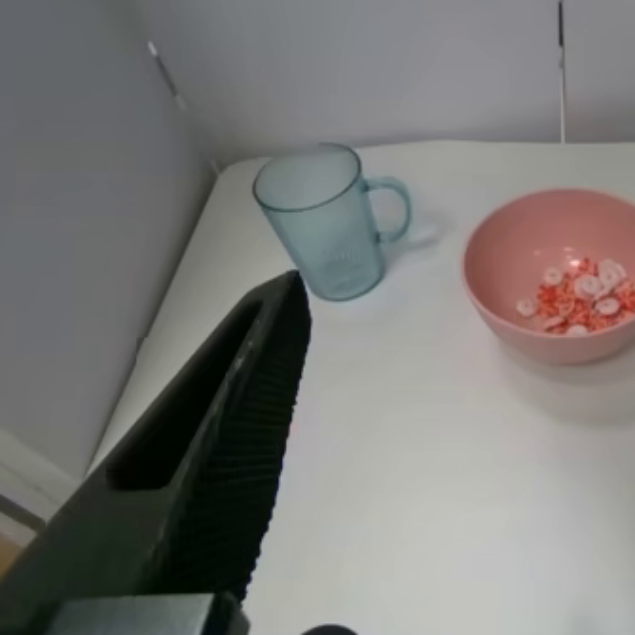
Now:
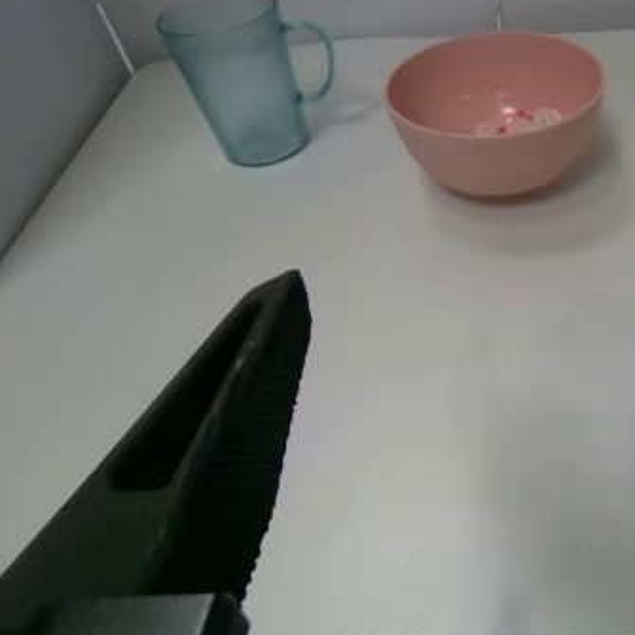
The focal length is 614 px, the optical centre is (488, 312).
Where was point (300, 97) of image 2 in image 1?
[378, 237]
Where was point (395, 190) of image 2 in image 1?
[466, 339]
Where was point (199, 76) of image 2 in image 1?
[291, 239]
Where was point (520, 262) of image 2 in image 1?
[584, 436]
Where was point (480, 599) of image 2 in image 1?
out of view
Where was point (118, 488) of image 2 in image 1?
on the gripper
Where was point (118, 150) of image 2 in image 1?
[210, 271]
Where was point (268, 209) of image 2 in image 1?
[350, 354]
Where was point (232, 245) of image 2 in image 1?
[320, 395]
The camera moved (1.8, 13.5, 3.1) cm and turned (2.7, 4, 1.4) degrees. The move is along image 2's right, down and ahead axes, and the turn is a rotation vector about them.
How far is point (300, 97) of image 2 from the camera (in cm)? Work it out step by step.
Match in image 1: (378, 237)
Lens distortion: small
With the camera's turn undone = (378, 237) rotated by (-2.7, -4, -1.4) degrees = (332, 269)
Parallax in y = 269 − 97 = 172 px
Pixels from centre = 269 − 312 = -43 px
Depth = (focal length × move down − pixels from centre × move ahead) ÷ parallax = (614 × 13.5 − (-43) × 3.1) ÷ 172 = (8289 − (-133.3)) ÷ 172 = 8422.3 ÷ 172 = 49.0 cm
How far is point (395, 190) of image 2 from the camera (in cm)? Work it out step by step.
Match in image 1: (466, 339)
Lens distortion: small
With the camera's turn undone = (466, 339) rotated by (-2.7, -4, -1.4) degrees = (424, 369)
Parallax in y = 369 − 190 = 179 px
Pixels from centre = 369 − 312 = 57 px
Depth = (focal length × move down − pixels from centre × move ahead) ÷ parallax = (614 × 13.5 − 57 × 3.1) ÷ 179 = (8289 − 176.7) ÷ 179 = 8112.3 ÷ 179 = 45.3 cm
